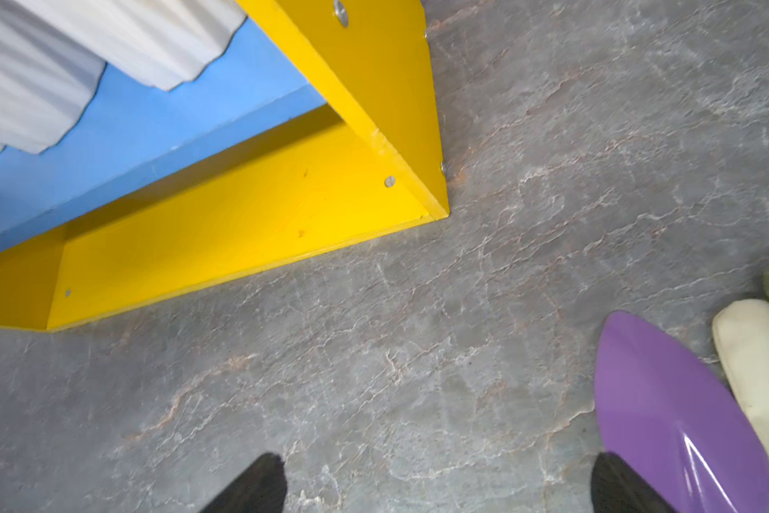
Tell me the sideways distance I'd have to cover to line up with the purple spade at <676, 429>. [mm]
116 right
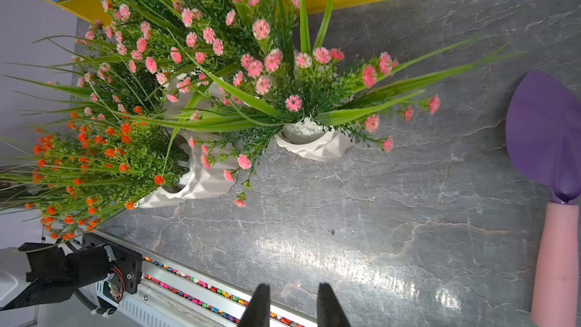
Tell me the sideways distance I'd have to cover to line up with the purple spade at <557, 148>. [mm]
214 right
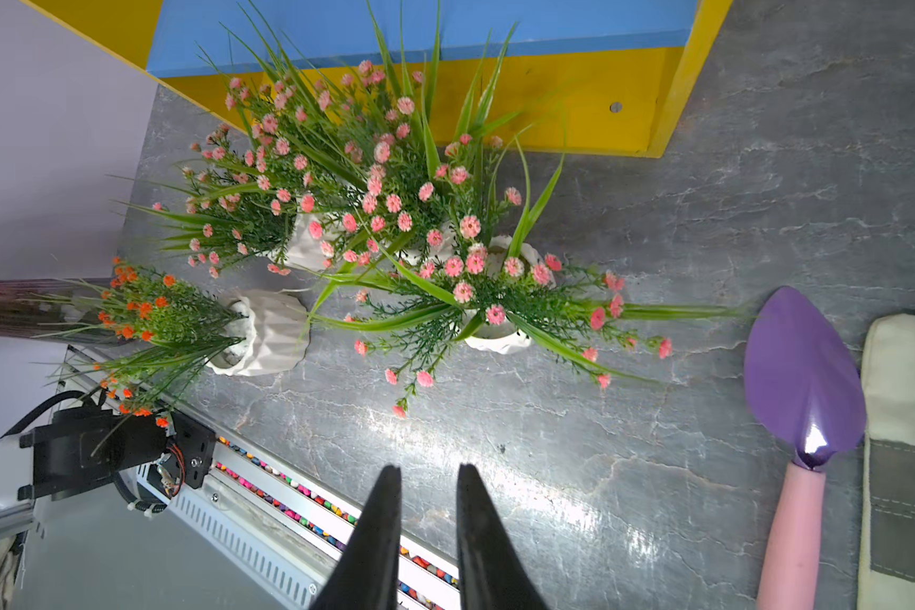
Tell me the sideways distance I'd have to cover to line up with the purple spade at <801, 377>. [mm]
247 right
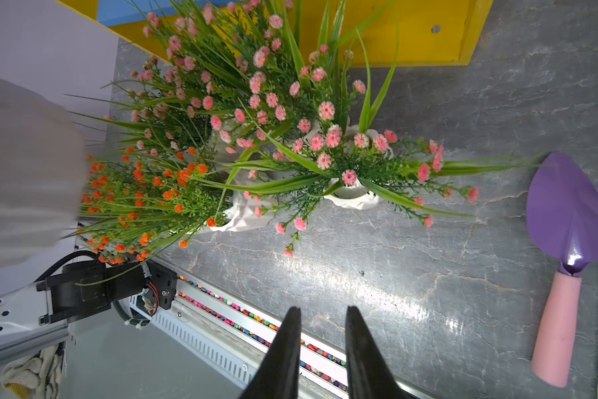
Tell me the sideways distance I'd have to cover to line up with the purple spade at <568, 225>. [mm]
229 right
